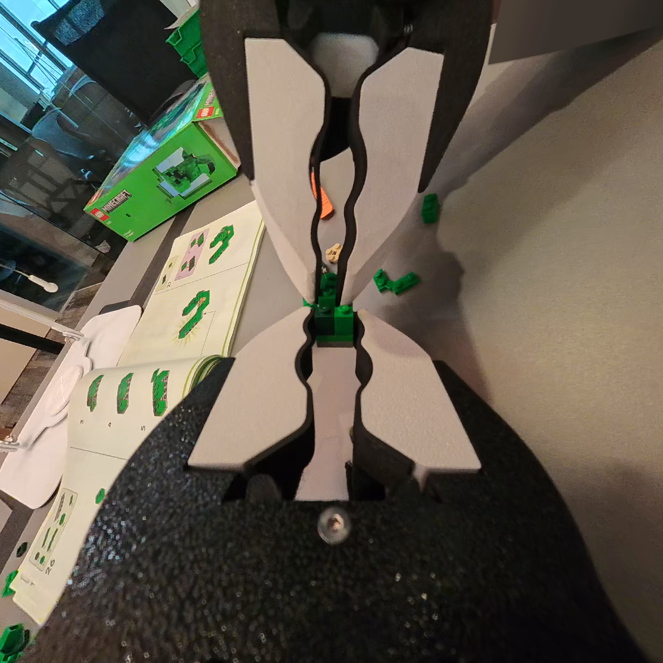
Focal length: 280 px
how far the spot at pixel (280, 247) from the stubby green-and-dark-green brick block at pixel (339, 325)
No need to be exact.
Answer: 4 centimeters
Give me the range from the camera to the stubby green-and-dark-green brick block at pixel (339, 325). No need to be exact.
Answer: 12 centimeters
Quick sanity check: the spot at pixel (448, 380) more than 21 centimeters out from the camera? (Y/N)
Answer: N
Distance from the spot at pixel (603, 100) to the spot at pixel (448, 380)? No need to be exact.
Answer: 21 centimeters
